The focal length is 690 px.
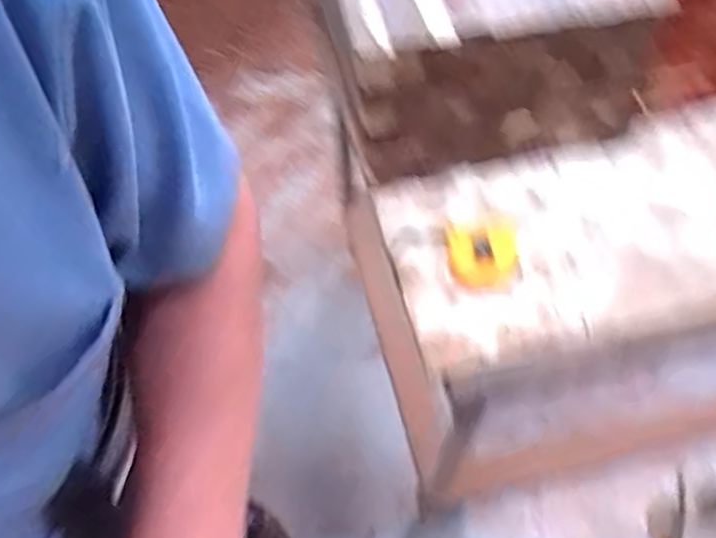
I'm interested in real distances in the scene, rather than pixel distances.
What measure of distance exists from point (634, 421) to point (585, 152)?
2.276 ft

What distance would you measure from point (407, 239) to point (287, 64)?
125.0cm

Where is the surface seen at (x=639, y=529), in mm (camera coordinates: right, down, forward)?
(496, 459, 1212)

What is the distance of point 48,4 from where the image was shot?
221 millimetres

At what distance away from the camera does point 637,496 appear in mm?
1221

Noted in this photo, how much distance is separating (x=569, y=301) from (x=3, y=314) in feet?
1.706

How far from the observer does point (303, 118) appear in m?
1.747

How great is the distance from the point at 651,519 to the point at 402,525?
435 millimetres

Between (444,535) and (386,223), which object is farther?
(444,535)

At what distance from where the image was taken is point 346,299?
1439 mm

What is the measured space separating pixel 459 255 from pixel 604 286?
145 millimetres

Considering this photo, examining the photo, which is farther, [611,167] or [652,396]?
[652,396]

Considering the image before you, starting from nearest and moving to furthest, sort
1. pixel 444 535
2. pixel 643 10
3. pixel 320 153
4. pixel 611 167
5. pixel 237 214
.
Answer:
pixel 237 214 → pixel 643 10 → pixel 611 167 → pixel 444 535 → pixel 320 153

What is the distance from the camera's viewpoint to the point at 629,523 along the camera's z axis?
122.4 centimetres

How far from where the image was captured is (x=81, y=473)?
1.248 ft

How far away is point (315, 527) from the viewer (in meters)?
1.299

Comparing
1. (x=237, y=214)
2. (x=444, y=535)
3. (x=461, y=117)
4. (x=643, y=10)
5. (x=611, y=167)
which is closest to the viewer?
(x=237, y=214)

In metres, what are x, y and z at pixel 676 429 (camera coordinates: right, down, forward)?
(0.560, 0.282, 1.206)

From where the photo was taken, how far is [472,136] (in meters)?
0.680

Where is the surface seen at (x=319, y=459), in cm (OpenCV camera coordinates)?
(-7.5, 36.9, 134.0)

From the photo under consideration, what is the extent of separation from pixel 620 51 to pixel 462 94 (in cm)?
15.7

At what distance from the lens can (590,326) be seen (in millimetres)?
641
